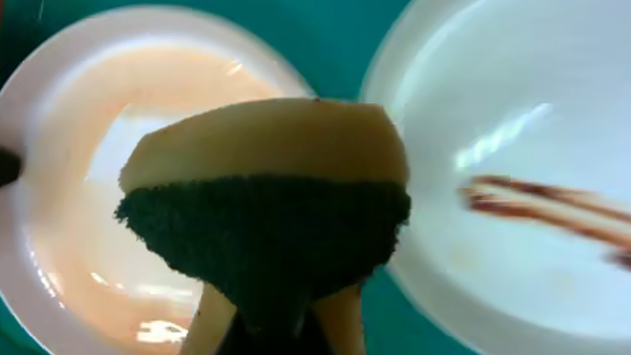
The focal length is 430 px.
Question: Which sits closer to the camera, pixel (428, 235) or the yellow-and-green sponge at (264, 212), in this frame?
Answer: yellow-and-green sponge at (264, 212)

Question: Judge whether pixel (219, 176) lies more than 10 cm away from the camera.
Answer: No

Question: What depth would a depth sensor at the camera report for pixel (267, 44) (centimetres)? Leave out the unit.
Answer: 21.5

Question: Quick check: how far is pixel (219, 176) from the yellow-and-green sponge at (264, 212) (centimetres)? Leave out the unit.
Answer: 1.1

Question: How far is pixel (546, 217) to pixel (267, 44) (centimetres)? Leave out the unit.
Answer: 15.0

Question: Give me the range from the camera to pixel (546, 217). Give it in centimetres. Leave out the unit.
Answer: 19.1

